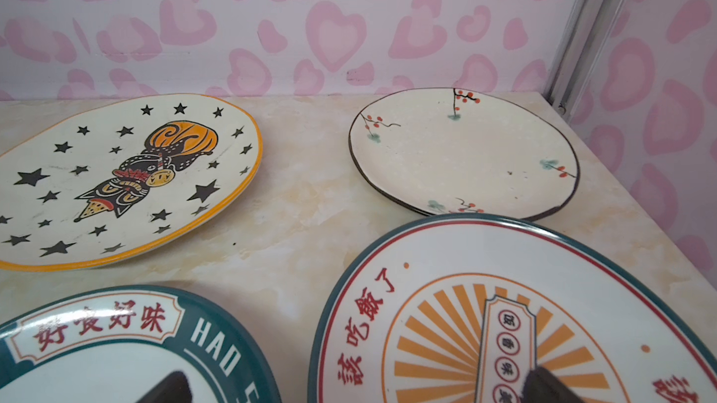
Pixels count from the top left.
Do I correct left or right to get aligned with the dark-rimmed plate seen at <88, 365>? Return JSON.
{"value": "left"}

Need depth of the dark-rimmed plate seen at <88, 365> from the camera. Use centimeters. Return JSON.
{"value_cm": 17.8}

